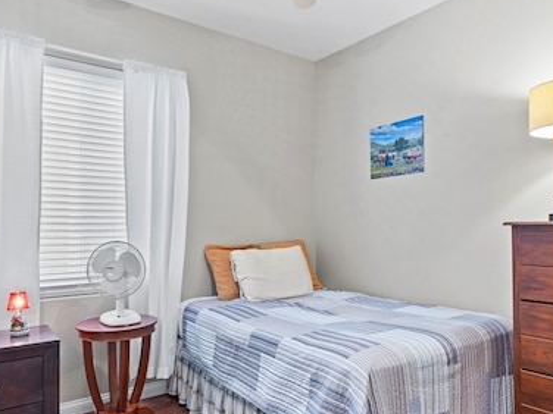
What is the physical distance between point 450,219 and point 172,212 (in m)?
1.83

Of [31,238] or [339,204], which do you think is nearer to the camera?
[31,238]

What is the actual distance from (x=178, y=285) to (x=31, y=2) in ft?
6.20

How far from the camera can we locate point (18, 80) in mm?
2642

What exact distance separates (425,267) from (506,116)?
3.53ft

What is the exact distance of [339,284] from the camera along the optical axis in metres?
3.70

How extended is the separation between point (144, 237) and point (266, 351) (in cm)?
124

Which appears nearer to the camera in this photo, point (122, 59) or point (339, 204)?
point (122, 59)

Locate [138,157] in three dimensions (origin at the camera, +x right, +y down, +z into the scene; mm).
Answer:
(-872, -312, 3000)

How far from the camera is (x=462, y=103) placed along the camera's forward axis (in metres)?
2.80

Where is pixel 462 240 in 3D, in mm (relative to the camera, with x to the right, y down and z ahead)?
(1171, 210, 2748)

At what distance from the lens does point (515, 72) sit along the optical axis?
2.52 metres

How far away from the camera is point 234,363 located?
237 cm

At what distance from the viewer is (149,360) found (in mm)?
2881

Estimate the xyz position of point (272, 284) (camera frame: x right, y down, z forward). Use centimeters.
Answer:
(-2, 54, 313)

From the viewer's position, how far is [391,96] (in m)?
3.28

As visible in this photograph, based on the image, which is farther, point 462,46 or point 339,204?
point 339,204

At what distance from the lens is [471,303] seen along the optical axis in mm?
2669

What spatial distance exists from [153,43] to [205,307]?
182 cm

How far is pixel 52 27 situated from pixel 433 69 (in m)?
2.38

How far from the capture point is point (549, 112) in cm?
195
